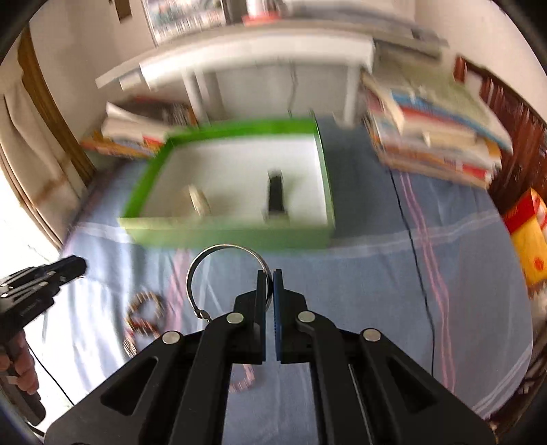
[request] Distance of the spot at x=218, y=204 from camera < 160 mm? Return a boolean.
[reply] False
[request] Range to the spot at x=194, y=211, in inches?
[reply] 12.5 in
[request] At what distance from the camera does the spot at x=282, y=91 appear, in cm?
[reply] 44.2 cm
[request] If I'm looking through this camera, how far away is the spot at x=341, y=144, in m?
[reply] 0.386 m
